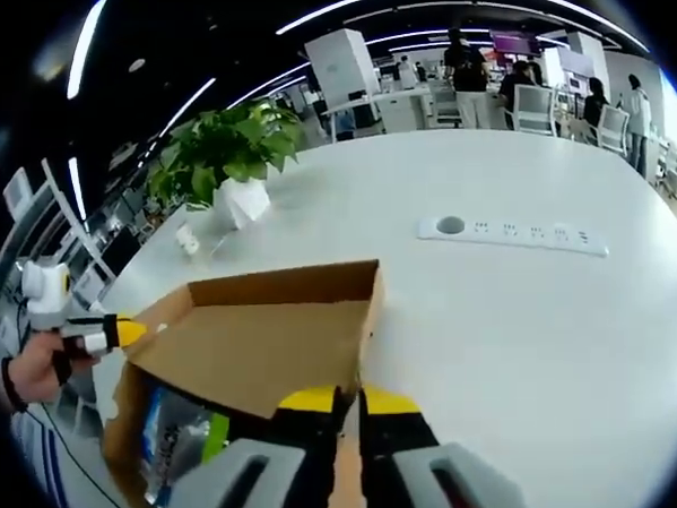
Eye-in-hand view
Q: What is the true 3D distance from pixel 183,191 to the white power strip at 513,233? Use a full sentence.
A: As the crow flies, pixel 183,191 to the white power strip at 513,233 is 61.1 cm.
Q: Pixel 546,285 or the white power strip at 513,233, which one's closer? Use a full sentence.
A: In the comparison between the white power strip at 513,233 and pixel 546,285, the closer to the camera is pixel 546,285.
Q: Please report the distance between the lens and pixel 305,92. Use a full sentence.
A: The distance between the camera and pixel 305,92 comes out to 468.3 cm.
